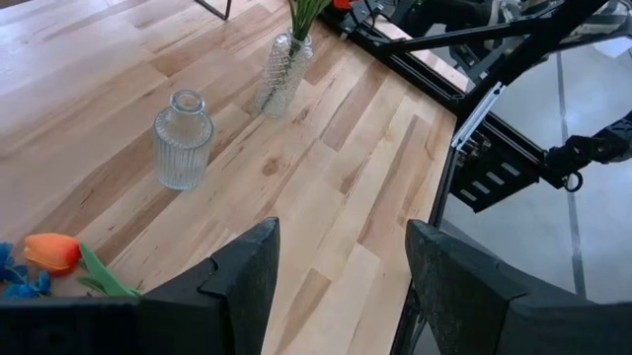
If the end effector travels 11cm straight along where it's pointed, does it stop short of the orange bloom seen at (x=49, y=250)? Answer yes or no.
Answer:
yes
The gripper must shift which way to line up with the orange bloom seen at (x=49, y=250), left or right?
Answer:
left
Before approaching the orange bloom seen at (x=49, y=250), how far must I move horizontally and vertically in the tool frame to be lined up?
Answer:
left 24.9cm; down 10.0cm
